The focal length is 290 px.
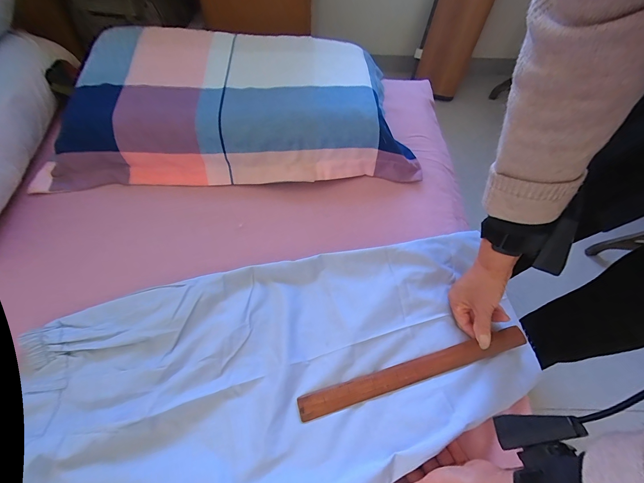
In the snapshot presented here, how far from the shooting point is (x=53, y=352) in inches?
14.67

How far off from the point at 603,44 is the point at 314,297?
0.39 metres

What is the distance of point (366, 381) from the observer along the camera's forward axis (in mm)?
376

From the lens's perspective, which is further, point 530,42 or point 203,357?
point 203,357

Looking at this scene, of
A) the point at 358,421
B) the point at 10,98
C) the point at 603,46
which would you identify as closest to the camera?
the point at 603,46

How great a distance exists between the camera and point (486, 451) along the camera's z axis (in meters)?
0.35

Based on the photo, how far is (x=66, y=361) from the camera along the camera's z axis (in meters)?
0.37

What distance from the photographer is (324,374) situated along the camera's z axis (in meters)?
0.38

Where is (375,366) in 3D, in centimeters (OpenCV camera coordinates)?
(7.1, 16.7, 38.9)

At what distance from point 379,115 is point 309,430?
1.663 ft

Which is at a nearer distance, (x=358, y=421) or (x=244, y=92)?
(x=358, y=421)

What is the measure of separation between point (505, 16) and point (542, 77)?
1531 mm

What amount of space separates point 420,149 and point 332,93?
0.21 m

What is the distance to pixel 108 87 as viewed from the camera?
21.36 inches

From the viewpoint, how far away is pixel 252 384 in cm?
37.4

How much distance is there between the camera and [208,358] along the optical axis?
1.224 feet

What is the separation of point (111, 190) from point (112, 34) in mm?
365

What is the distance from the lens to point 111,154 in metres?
0.52

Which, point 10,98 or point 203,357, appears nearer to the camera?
point 203,357

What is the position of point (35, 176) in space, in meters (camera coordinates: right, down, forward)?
(-0.541, -0.124, 0.533)

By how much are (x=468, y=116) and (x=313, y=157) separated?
4.439ft

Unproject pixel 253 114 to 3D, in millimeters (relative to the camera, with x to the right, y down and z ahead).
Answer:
(-126, -234, 522)

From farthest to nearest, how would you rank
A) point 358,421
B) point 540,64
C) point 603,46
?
point 358,421
point 540,64
point 603,46
